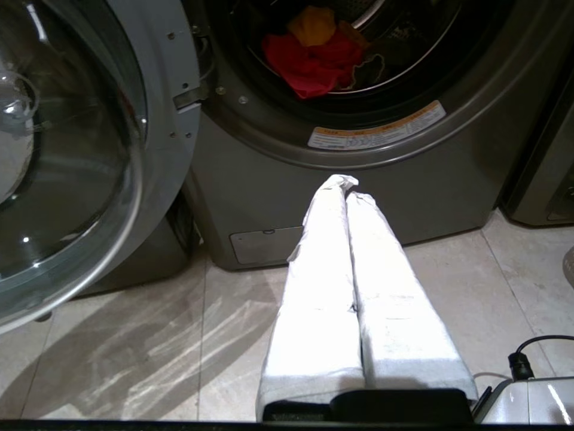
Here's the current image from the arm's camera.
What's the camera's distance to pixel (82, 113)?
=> 0.428 metres
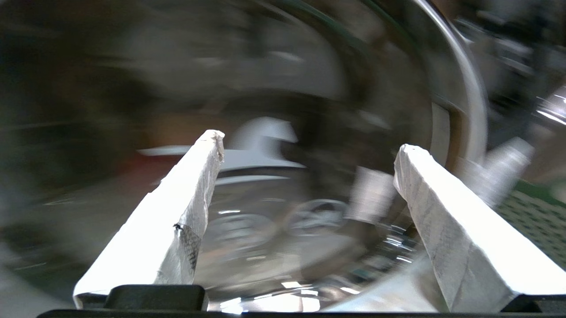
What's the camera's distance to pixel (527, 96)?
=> 0.573 metres
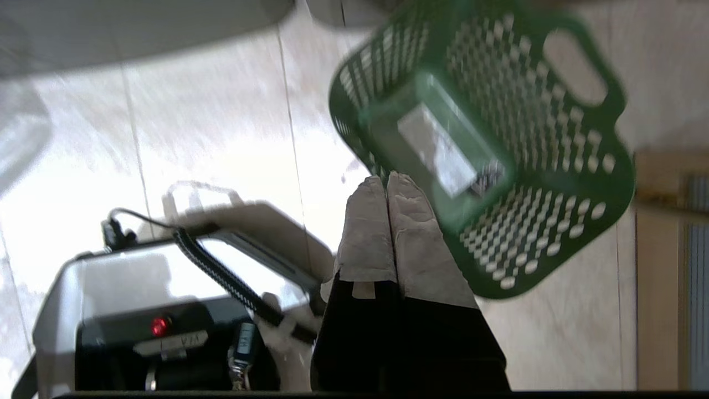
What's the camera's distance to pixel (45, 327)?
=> 0.537 metres
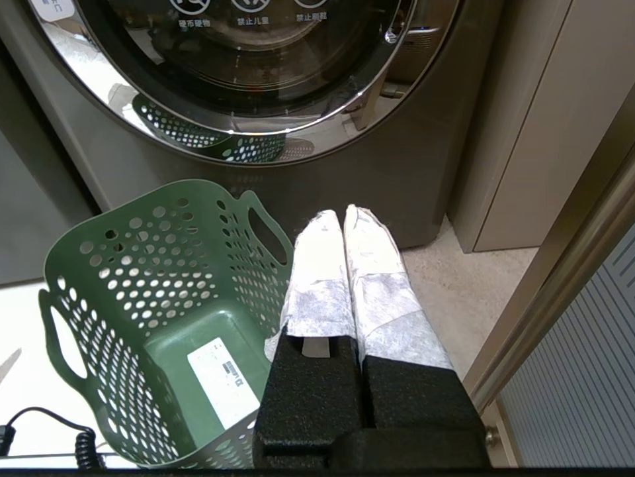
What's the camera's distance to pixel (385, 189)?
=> 0.754 metres
